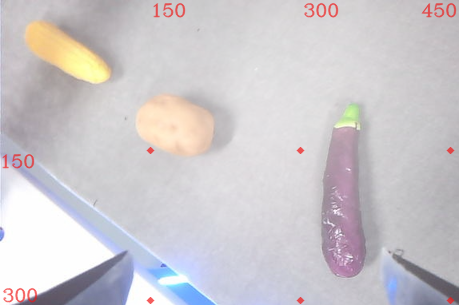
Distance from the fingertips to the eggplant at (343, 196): 22.3 cm.
